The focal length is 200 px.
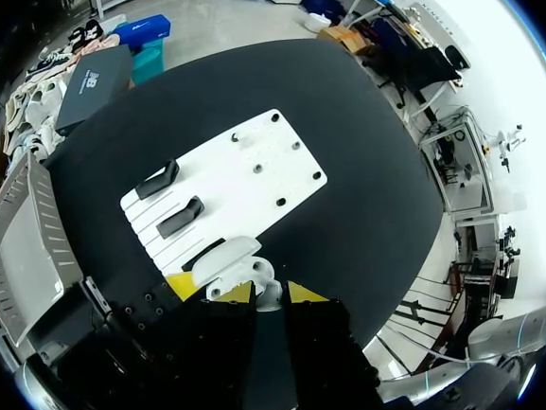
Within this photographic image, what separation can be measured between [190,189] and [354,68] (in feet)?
1.792

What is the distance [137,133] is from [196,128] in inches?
3.99

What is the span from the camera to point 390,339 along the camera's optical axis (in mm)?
1287

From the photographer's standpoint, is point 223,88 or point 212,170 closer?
point 212,170

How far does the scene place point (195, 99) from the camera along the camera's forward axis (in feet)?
0.956

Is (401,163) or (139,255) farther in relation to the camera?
(401,163)

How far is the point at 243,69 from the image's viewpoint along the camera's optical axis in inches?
12.98

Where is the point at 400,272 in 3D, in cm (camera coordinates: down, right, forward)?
(15.8, 30.2, 38.2)

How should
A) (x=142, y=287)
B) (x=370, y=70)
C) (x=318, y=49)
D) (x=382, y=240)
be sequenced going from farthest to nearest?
(x=370, y=70) > (x=318, y=49) > (x=382, y=240) > (x=142, y=287)

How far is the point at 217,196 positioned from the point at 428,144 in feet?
7.956

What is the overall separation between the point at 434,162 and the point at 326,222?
2.262 metres

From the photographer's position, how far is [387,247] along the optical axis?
1.229ft

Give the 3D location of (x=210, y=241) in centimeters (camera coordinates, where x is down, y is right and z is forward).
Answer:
(5.1, -8.6, 26.2)

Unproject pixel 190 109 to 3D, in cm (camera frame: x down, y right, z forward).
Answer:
(-16.1, -13.7, 28.7)

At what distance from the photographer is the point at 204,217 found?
0.264m

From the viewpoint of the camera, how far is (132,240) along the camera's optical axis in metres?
0.232

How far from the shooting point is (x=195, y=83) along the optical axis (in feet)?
0.969

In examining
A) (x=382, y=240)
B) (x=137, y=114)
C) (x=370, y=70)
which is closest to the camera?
(x=137, y=114)

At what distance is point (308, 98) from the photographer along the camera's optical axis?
1.193 feet

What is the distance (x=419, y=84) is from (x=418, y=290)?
6.806ft

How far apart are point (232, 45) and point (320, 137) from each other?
1533mm

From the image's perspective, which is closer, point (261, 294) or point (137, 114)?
point (261, 294)

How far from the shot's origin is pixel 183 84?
288 millimetres
